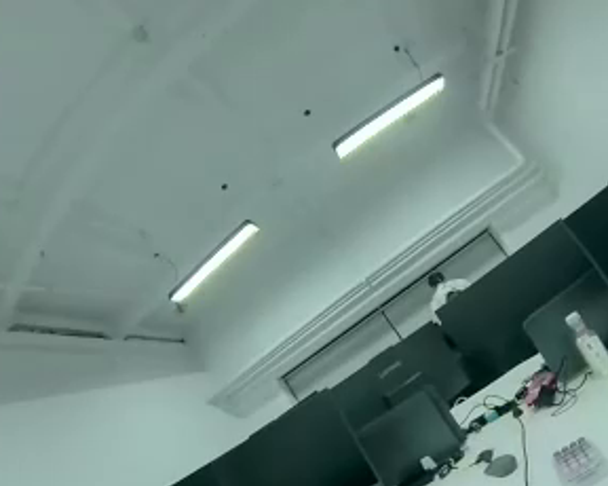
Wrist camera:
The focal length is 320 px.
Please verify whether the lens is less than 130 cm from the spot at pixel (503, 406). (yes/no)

yes

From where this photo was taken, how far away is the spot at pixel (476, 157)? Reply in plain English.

In this image, the depth of the spot at pixel (476, 157) is roughly 345 cm.

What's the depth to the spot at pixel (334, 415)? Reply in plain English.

The spot at pixel (334, 415) appears at a camera distance of 77 cm.

